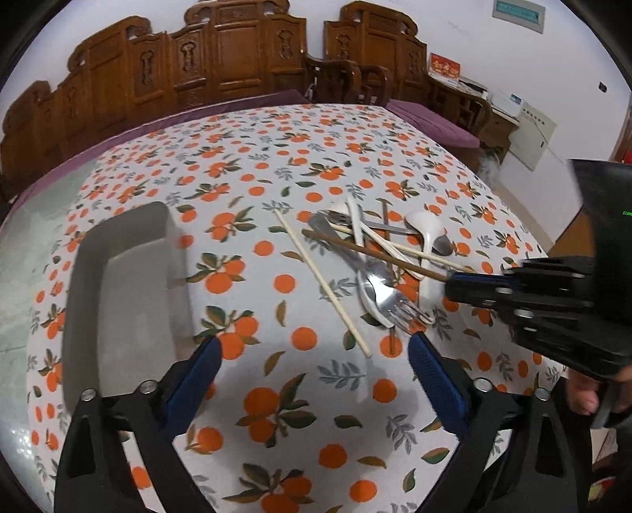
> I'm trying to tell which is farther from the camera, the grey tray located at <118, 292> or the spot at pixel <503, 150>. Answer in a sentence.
The spot at pixel <503, 150> is deeper.
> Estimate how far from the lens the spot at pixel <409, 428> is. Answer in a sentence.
The spot at pixel <409, 428> sits about 0.155 m away.
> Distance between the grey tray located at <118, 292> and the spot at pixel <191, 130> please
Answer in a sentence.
It comes to 0.436 m.
